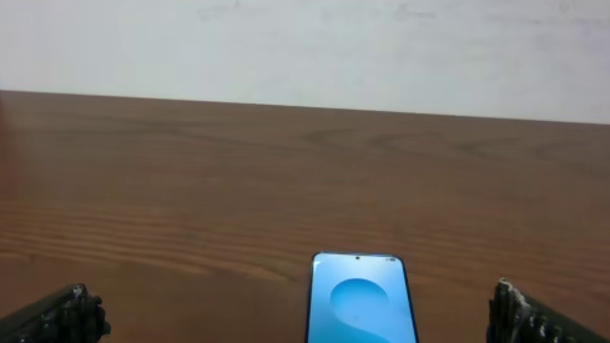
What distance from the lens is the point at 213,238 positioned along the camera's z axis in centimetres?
36.0

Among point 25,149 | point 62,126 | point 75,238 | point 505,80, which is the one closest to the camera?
point 75,238

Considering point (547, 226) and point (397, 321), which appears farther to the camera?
point (547, 226)

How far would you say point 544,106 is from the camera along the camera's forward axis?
59.3cm

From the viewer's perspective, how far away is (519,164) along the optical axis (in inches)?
19.33

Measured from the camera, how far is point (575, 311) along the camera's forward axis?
30.4cm

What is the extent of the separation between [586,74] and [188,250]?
57.7cm

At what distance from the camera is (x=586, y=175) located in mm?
474

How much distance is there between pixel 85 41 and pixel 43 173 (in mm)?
244

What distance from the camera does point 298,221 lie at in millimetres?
384

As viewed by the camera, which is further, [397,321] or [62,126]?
[62,126]

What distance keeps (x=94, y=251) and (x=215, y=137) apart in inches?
8.77

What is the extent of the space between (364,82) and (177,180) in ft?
1.001

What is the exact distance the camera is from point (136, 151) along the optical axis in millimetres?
489

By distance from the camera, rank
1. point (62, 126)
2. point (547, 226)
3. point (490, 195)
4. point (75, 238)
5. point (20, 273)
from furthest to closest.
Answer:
point (62, 126) → point (490, 195) → point (547, 226) → point (75, 238) → point (20, 273)

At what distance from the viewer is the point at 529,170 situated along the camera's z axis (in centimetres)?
48.0

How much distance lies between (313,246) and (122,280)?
157 millimetres

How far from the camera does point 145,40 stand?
1.895 feet

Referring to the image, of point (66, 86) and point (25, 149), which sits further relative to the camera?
point (66, 86)

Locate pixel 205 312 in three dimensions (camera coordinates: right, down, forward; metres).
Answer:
(-0.072, 0.102, 0.293)

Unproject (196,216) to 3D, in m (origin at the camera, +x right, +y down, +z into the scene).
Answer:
(-0.104, 0.043, 0.387)

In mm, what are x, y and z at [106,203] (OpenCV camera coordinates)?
(-197, 32, 397)

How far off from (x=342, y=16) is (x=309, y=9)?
4.5 cm
